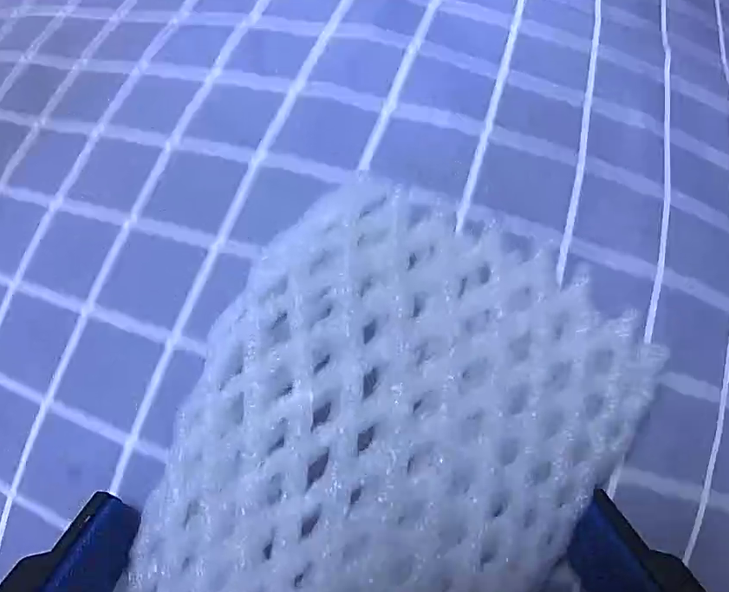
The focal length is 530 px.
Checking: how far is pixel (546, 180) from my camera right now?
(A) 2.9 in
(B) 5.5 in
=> (B) 5.5 in
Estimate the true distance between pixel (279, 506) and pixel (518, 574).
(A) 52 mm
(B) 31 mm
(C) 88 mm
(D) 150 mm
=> (A) 52 mm
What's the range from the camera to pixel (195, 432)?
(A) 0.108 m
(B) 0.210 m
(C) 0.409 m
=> (A) 0.108 m
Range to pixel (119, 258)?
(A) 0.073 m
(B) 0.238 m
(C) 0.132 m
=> (C) 0.132 m
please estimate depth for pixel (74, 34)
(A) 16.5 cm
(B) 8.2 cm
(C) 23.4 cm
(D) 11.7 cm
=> (A) 16.5 cm
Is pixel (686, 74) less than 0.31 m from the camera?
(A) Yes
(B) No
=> (A) Yes
